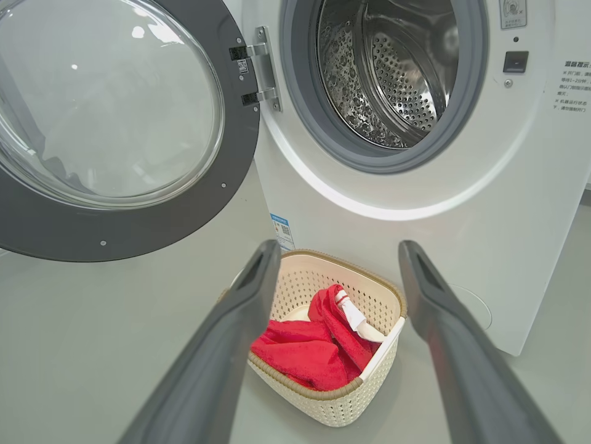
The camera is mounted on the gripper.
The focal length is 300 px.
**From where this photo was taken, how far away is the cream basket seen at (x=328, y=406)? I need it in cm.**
Around 38.8 cm

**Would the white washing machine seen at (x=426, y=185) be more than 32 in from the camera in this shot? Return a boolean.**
False

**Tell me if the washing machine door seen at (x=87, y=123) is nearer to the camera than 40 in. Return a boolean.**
True

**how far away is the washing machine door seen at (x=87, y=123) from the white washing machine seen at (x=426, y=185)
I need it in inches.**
Around 18.1 in

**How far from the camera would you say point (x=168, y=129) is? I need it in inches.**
Around 18.3 in

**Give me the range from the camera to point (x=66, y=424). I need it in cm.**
Around 54.1 cm

